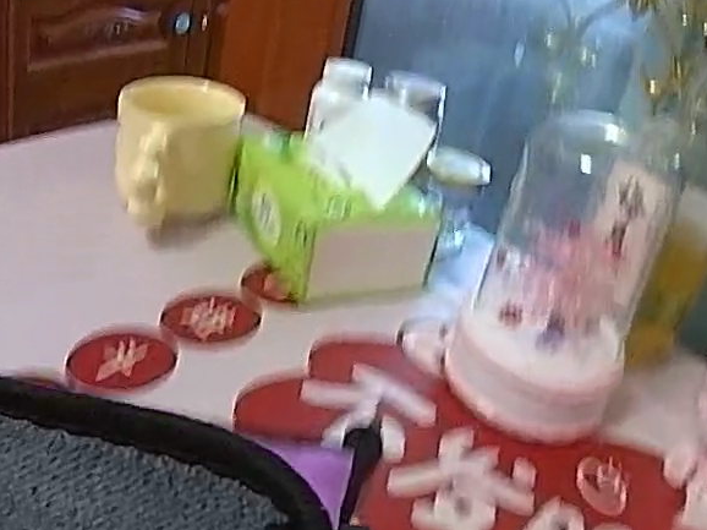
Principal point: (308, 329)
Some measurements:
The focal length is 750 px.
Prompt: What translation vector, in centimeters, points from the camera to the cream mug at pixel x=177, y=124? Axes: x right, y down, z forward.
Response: (-9.1, -15.1, 48.0)

